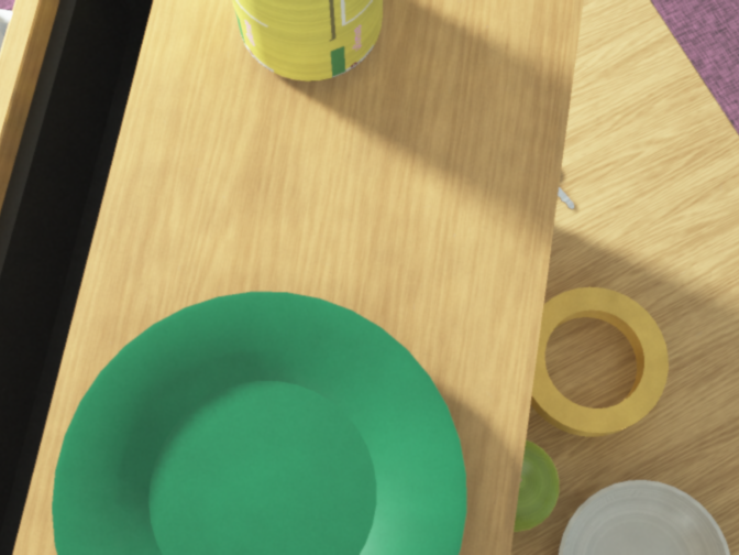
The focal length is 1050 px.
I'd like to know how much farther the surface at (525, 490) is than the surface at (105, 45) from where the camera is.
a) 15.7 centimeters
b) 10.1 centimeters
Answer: a
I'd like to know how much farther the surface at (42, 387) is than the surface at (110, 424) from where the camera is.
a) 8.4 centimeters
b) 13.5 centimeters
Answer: b
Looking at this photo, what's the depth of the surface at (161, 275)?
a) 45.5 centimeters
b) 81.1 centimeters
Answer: a
